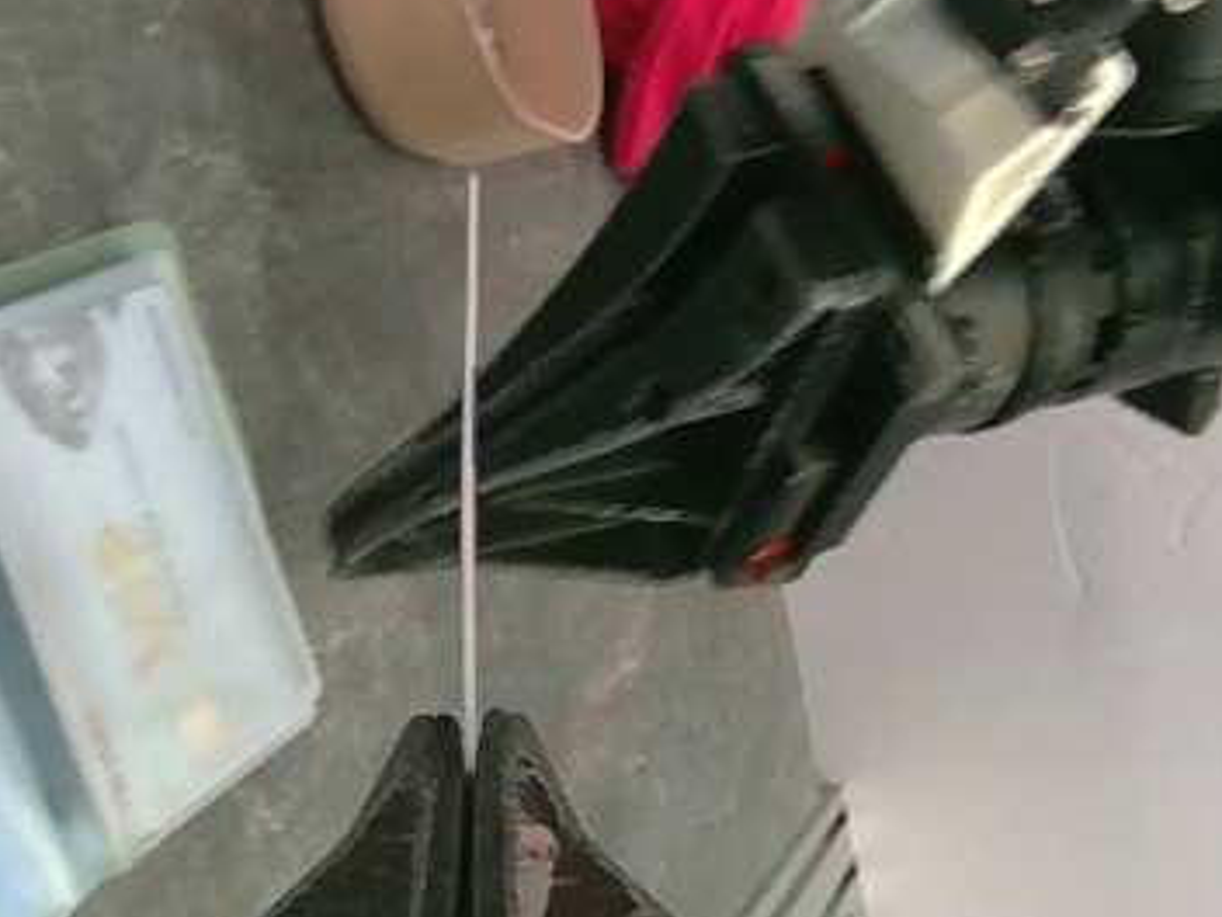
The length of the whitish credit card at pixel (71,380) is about 0.090 metres.
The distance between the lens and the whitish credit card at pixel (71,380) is 0.252 metres.
